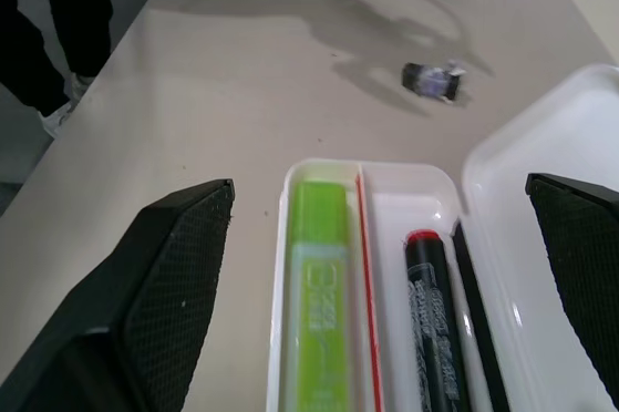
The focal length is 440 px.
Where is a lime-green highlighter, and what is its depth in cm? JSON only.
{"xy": [318, 358], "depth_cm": 16.0}
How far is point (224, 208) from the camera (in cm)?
9.9
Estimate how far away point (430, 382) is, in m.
0.163
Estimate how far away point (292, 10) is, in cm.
34.5
